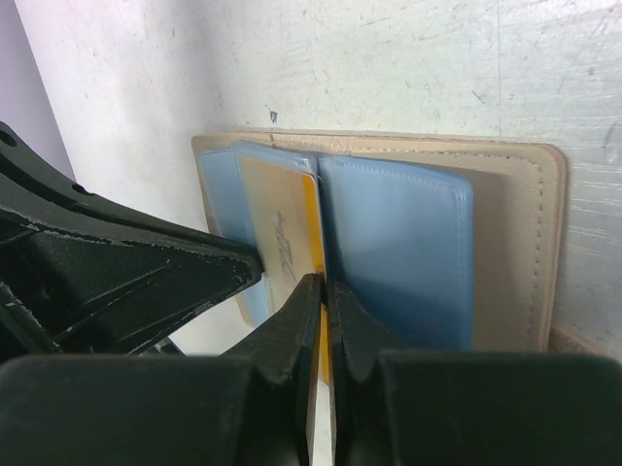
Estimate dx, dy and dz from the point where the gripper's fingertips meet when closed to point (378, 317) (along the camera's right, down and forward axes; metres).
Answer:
(0.018, 0.010, -0.011)

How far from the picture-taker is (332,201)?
0.14m

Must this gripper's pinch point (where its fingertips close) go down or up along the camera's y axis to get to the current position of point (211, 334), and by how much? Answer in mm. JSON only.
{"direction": "down", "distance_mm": 57}

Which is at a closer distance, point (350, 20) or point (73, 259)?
point (350, 20)

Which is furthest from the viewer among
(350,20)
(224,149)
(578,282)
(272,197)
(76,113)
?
(76,113)

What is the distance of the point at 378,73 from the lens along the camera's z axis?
0.364 ft

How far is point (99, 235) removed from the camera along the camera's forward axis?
0.16m

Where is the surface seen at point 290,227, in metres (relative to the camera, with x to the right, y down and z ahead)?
(-0.008, -0.002, 0.161)

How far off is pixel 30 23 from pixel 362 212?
0.54 metres

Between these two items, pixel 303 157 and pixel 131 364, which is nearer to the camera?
pixel 131 364

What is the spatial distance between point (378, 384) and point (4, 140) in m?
0.20

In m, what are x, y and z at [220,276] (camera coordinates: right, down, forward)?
(-0.038, 0.018, 0.181)

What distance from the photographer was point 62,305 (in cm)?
16.3

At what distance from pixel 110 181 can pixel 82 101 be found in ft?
0.26

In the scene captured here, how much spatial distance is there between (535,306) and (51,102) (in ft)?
2.02

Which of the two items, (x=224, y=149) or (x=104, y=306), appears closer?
(x=104, y=306)

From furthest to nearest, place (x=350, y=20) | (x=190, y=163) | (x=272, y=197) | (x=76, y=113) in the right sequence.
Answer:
(x=76, y=113)
(x=190, y=163)
(x=272, y=197)
(x=350, y=20)

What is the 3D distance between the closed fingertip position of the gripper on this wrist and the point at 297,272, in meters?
0.02

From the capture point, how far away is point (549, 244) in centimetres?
8.7

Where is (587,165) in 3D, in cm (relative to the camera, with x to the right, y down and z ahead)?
(5.3, -1.3, 7.7)

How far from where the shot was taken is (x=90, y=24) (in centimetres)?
30.5

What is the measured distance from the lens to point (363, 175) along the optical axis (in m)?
0.12

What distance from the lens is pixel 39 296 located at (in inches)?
6.24

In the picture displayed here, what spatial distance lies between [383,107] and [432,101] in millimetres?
17

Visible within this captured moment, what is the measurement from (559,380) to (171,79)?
0.23 m

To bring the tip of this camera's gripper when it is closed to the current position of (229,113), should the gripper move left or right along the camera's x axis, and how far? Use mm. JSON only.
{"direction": "left", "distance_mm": 39}

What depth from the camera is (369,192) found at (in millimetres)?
122
